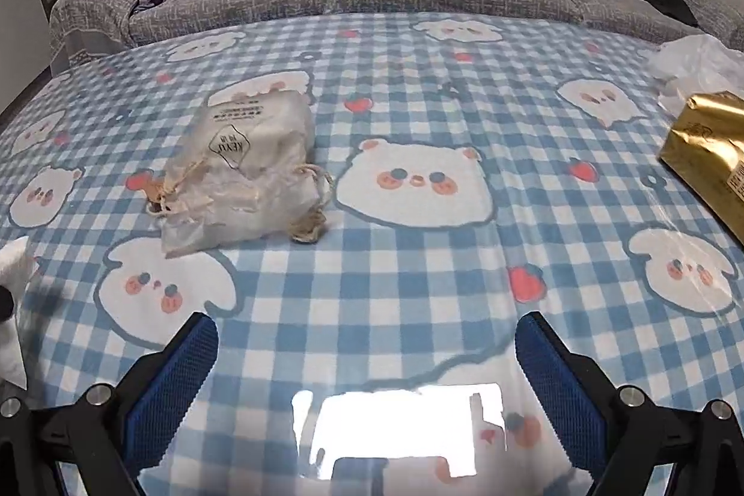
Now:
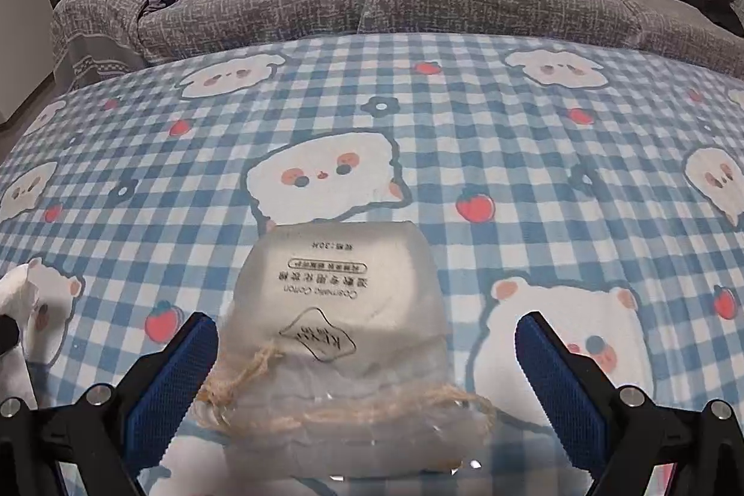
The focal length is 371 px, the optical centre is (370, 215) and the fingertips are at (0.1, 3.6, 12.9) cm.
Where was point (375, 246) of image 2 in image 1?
[272, 99]
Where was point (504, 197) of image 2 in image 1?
[382, 99]
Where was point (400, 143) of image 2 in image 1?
[315, 75]
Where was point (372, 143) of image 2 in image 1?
[297, 76]
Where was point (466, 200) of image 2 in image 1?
[352, 101]
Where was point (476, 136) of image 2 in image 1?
[372, 69]
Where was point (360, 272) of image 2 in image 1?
[259, 109]
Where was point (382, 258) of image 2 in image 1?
[274, 103]
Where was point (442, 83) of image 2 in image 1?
[358, 42]
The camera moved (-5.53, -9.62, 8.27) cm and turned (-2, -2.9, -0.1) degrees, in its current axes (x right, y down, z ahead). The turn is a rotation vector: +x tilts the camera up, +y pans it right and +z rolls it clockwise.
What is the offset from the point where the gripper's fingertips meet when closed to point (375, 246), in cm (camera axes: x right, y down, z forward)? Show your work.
In image 1: (272, 99)
Lens distortion: small
Without the rotation = (272, 99) rotated by (2, 2.9, 0.1) degrees = (291, 86)
Shift in y = 86 - 246 = -160 px
Pixels from centre = 86 - 215 = -129 px
Depth = (focal length × move down - pixels from centre × move ahead) / shift = (371 × (-9.62) - (-129) × 8.27) / (-160) = (-3569.02 - (-1066.83)) / (-160) = -2502.19 / (-160) = 15.6 cm
Right of the camera = (x - centre x) × depth / focal length = (375 - 370) × 15.6 / 371 = 0.2 cm
Down from the camera = (y - centre y) × depth / focal length = (246 - 215) × 15.6 / 371 = 1.3 cm
Offset = (right, down, depth) - fingertips = (0.2, 1.3, 15.6) - (0.1, 3.6, 12.9) = (0.1, -2.3, 2.7) cm
Between the fingers? no
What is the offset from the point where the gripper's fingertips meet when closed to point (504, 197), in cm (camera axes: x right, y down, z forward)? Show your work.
In image 1: (382, 99)
Lens distortion: small
Without the rotation = (382, 99) rotated by (2, 2.9, 0.1) degrees = (401, 84)
Shift in y = 84 - 197 = -113 px
Pixels from centre = 84 - 215 = -131 px
Depth = (focal length × move down - pixels from centre × move ahead) / shift = (371 × (-9.62) - (-131) × 8.27) / (-113) = (-3569.02 - (-1083.37)) / (-113) = -2485.65 / (-113) = 22.0 cm
Right of the camera ≈ 8.3 cm
Down from the camera ≈ -1.1 cm
Offset = (right, down, depth) - fingertips = (8.3, -1.1, 22.0) - (0.1, 3.6, 12.9) = (8.2, -4.7, 9.1) cm
Between the fingers? no
